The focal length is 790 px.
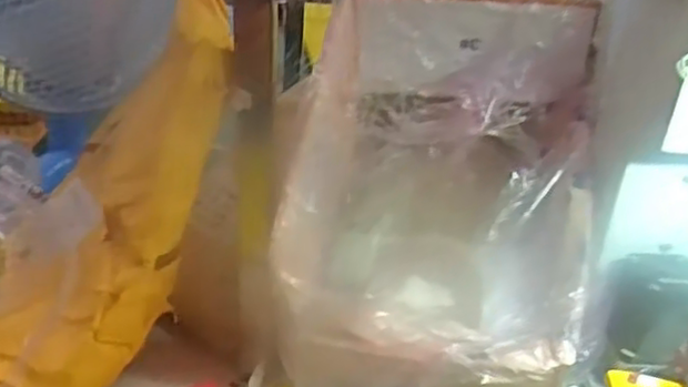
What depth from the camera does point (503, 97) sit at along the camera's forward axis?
0.532 meters

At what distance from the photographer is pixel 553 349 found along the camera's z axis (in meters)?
0.453

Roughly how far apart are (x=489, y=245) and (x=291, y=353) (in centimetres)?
15.0

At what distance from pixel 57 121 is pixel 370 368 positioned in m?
0.341

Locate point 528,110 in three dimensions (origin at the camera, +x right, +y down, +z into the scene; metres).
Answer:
(0.124, -0.056, 0.543)

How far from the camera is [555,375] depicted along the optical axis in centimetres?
45.0

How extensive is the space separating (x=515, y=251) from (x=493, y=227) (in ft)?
0.085

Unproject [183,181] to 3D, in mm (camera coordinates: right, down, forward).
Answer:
(-87, -7, 427)

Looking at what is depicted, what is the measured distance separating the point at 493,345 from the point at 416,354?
1.75 inches

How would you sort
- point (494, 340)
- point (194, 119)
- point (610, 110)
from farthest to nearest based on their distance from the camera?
point (610, 110) > point (494, 340) > point (194, 119)

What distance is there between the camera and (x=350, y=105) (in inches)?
21.10

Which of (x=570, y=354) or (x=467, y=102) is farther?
(x=467, y=102)

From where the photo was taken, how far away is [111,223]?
42.8 centimetres

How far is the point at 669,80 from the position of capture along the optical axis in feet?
1.437

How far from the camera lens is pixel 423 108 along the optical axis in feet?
1.833

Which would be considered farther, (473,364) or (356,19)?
(356,19)

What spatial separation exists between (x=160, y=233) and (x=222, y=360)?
139 millimetres

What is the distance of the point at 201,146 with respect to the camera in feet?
1.396

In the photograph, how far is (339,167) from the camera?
54.1 cm

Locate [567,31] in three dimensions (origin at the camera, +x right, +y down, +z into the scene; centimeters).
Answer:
(14.4, -10.4, 52.5)

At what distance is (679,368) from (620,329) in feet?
0.271

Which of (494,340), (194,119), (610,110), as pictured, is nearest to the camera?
(194,119)

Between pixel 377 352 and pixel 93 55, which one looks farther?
pixel 93 55
